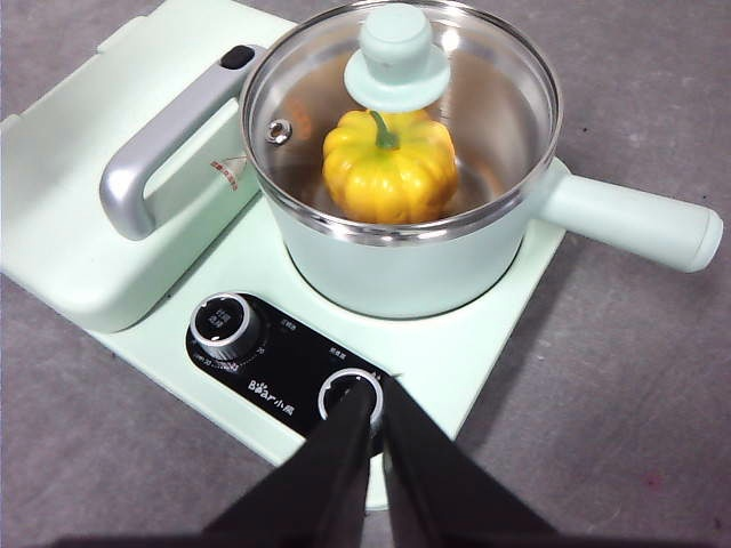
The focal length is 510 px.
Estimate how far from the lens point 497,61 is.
27.2 centimeters
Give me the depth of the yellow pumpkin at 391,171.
28.7 centimeters
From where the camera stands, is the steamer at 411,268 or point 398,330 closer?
The steamer at 411,268
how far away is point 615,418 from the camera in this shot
31.4 centimeters
